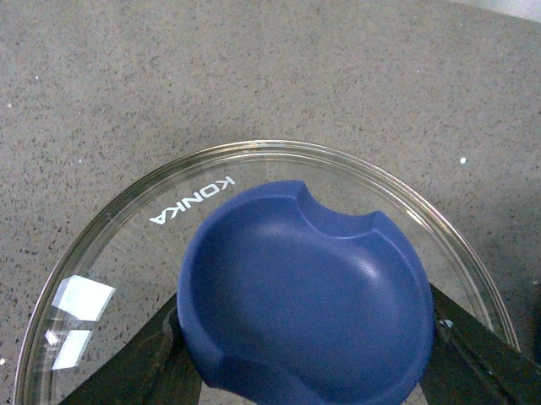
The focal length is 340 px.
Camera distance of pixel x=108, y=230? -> 133 millimetres from the camera.
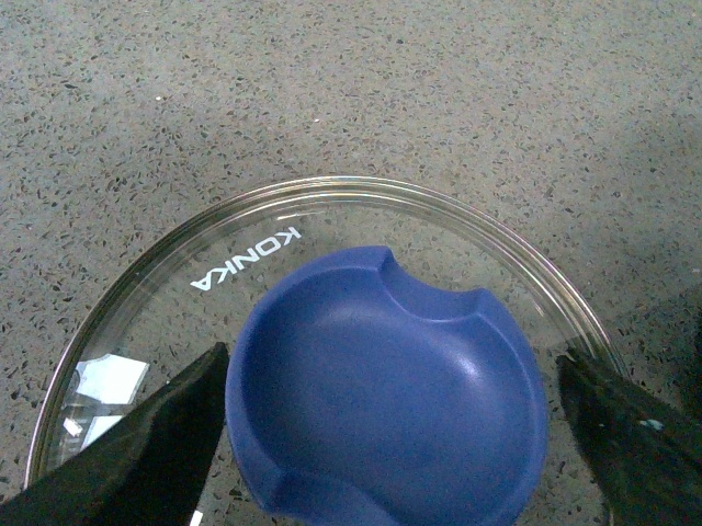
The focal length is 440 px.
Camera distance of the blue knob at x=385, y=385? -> 87 millimetres from the camera.
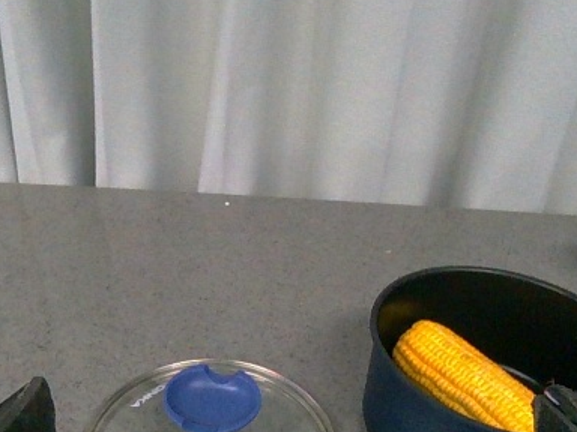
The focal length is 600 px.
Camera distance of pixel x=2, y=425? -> 79 millimetres from the camera.
